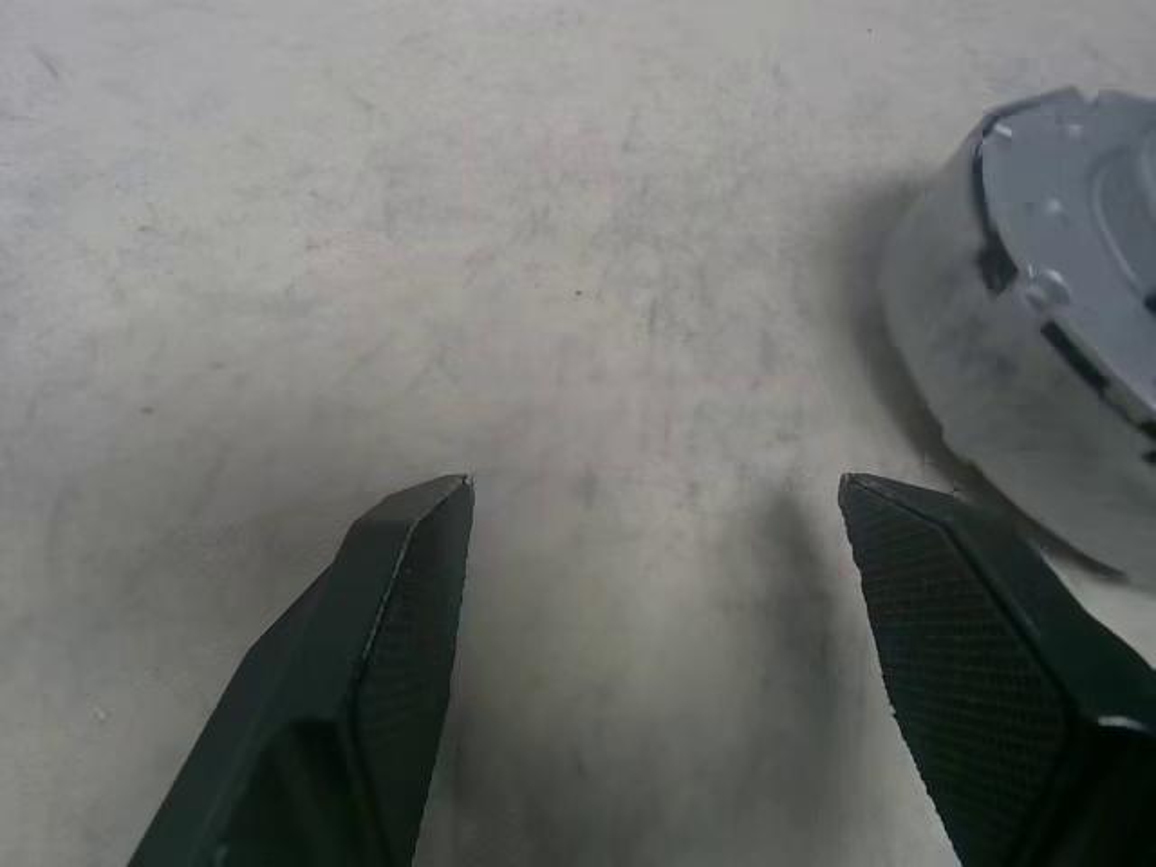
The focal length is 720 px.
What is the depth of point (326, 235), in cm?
12.6
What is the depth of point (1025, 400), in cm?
10.3
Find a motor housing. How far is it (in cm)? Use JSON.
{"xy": [985, 344], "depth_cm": 10.6}
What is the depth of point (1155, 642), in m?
0.11
